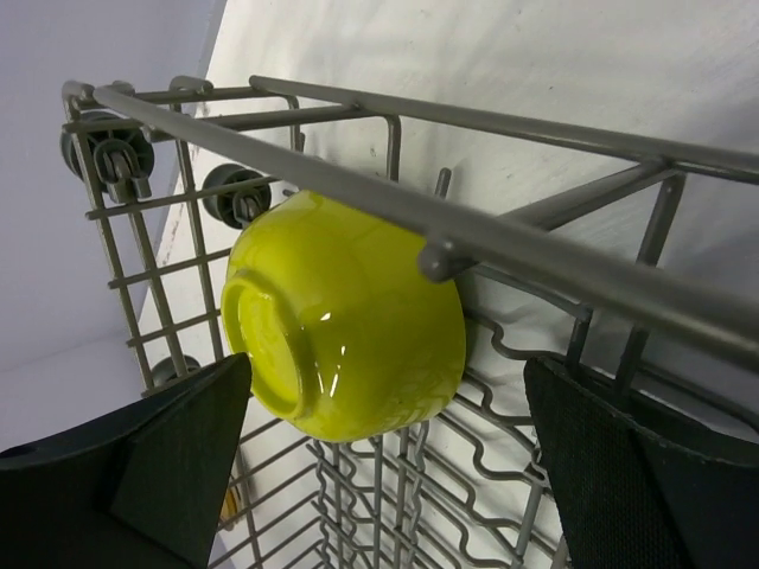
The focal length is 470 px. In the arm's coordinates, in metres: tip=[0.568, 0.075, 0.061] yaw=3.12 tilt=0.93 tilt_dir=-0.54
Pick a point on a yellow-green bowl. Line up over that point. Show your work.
Yellow-green bowl: pixel (344, 321)
Where the gripper would land: (384, 348)
Offset right in the image ~ -0.005 m
Offset up in the image ~ 0.012 m
Image right, in the arm's axes = (cos(yaw), sin(yaw)) = (cos(3.12), sin(3.12)) = (-1.000, 0.022)
Image up, in the arm's axes = (-sin(yaw), cos(yaw)) = (-0.022, -1.000)
Move = offset right * image right + offset up * image up = -0.005 * (-1.000, 0.022) + 0.012 * (-0.022, -1.000) = (0.005, -0.012) m
New position = tip + move = (0.568, 0.075) + (0.005, -0.012) = (0.573, 0.063) m
Distance to move = sqrt(0.005**2 + (-0.012)**2) = 0.013 m
Lined up before moving (within 0.02 m)? 0.013 < 0.02, so yes
